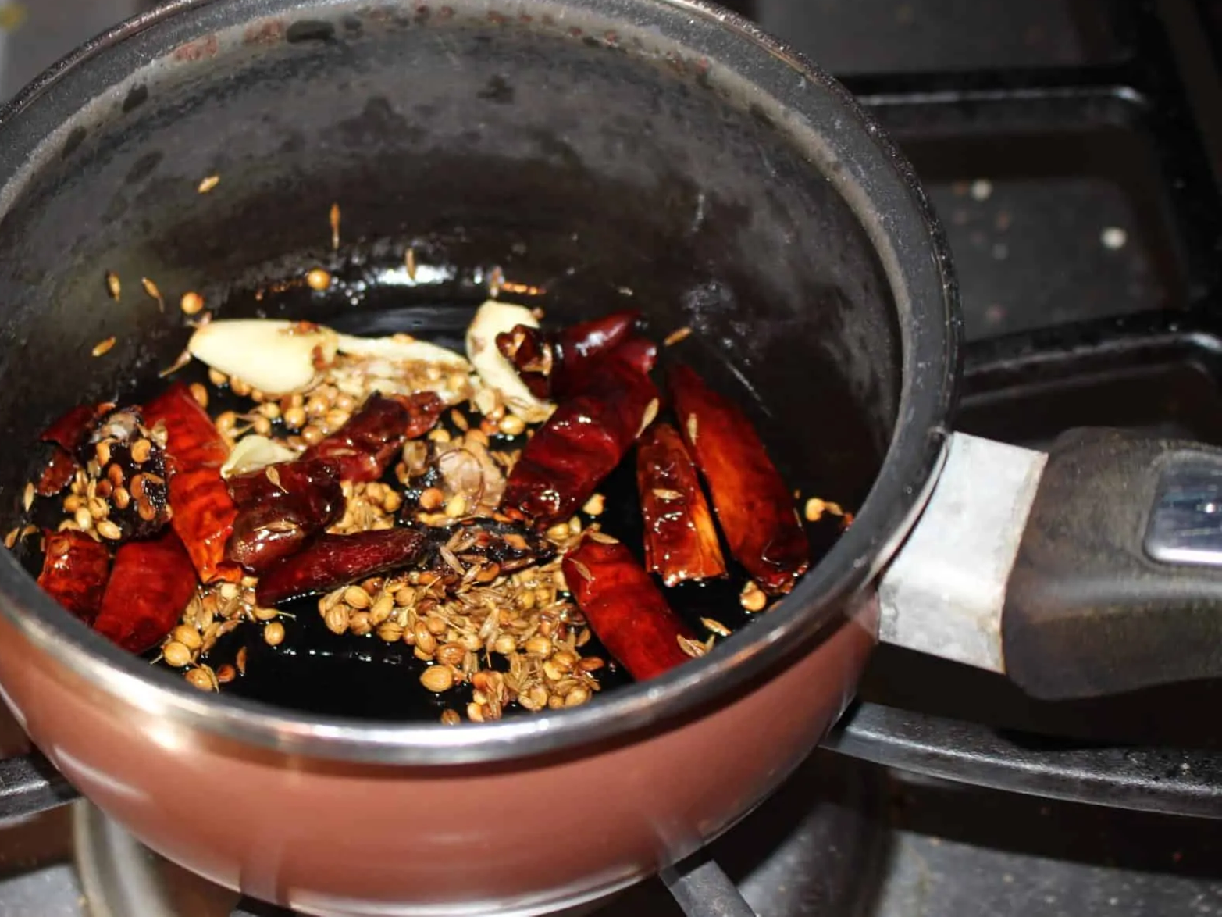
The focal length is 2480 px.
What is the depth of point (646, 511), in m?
0.400
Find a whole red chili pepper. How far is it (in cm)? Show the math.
Position in the image: (741, 484)
Edge pixels: (682, 365), (792, 586)
Size in the image = sqrt((792 - 682)^2 + (586 - 365)^2) = 247 px
Physical size: about 4.0 cm
Depth = focal length * physical size / size in the image = 2480 * 4.0 / 247 = 40.2 cm
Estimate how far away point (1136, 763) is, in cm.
34.7
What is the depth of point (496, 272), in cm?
44.0
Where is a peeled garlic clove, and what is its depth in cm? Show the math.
Position in the image: (266, 351)
Edge pixels: (190, 344), (332, 358)
Size in the image = sqrt((332 - 190)^2 + (358 - 344)^2) = 143 px
Physical size: about 2.4 cm
Depth = focal length * physical size / size in the image = 2480 * 2.4 / 143 = 41.6 cm
